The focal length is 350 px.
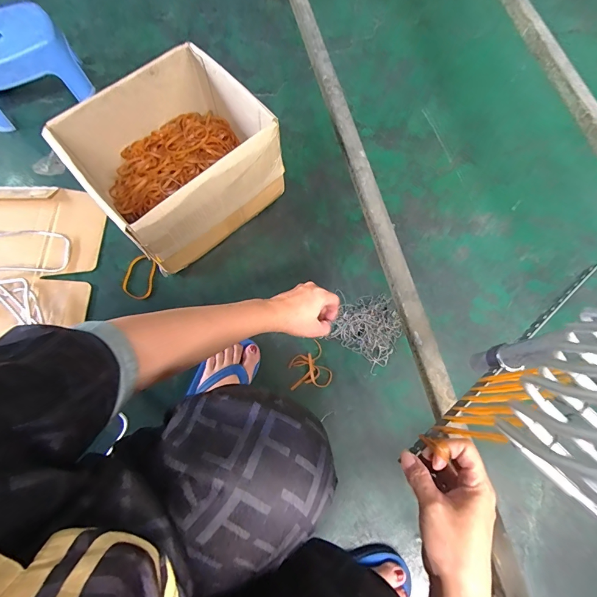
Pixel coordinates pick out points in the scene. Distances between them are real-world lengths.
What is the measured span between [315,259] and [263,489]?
0.544 m

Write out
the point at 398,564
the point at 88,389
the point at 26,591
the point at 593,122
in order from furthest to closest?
the point at 593,122 > the point at 398,564 > the point at 88,389 > the point at 26,591

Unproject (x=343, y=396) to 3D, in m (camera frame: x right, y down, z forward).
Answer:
(0.084, 0.182, 0.644)

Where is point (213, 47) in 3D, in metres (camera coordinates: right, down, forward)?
(-0.230, -0.680, 0.938)

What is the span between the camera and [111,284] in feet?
2.314

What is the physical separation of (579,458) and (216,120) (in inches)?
32.77

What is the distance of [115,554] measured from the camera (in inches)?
6.41

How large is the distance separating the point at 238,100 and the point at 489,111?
66.2 centimetres

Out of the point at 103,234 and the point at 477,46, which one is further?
the point at 477,46

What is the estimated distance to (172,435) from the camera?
0.256 meters

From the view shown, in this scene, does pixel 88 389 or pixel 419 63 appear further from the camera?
pixel 419 63

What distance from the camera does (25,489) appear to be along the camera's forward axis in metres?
0.160

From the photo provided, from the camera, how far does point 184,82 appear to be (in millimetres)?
710

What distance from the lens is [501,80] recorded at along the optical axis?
0.923m

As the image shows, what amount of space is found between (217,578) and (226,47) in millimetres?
1147

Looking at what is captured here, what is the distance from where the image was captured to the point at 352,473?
0.599 metres

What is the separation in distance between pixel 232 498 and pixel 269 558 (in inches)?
2.12

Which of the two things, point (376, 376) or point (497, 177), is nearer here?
point (376, 376)

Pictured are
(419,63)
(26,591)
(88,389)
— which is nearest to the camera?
(26,591)

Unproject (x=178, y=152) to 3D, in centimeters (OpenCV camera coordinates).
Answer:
(-23.6, -28.6, 67.7)

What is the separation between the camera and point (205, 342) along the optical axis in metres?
0.406

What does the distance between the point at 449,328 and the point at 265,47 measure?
889 mm

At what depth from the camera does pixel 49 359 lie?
0.770 feet
